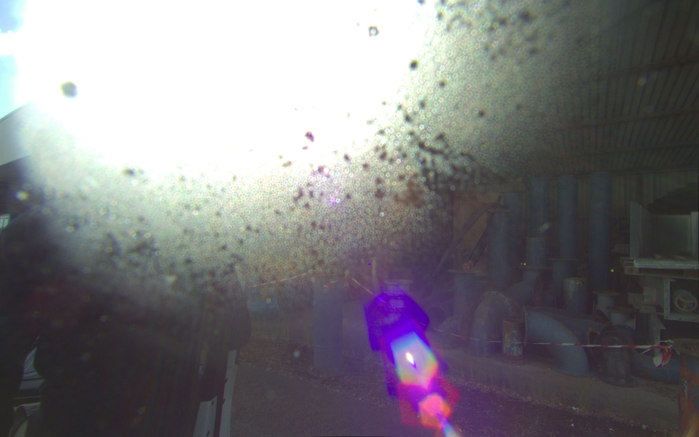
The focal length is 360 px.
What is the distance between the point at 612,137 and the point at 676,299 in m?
9.79

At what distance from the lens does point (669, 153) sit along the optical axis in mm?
12361

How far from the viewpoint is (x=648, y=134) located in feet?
36.2

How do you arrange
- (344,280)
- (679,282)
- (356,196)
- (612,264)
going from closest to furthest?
(679,282) < (612,264) < (344,280) < (356,196)

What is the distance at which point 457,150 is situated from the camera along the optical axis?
13635mm

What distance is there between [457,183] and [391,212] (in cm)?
405

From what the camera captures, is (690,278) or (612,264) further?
(612,264)

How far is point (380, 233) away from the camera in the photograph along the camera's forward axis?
20.7 m

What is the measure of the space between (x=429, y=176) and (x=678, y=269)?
14504 mm

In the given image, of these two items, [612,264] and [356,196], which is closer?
[612,264]

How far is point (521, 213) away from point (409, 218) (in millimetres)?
12933

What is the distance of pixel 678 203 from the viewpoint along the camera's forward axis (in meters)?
9.13

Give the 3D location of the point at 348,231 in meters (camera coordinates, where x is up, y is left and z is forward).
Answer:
(-0.31, 0.07, 18.02)

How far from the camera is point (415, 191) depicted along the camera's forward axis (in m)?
19.6

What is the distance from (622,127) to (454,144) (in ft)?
15.9

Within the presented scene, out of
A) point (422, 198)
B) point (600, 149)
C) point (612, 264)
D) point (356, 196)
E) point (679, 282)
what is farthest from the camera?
point (356, 196)

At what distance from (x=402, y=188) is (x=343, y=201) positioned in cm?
408

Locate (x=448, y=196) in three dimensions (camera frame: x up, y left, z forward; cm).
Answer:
(142, -511, 1859)

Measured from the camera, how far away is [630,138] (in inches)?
450

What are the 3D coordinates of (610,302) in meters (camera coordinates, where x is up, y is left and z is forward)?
(-1.08, -3.83, 5.24)

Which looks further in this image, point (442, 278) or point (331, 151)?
point (331, 151)

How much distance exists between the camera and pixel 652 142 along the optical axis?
38.1 feet

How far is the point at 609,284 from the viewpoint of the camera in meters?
5.89
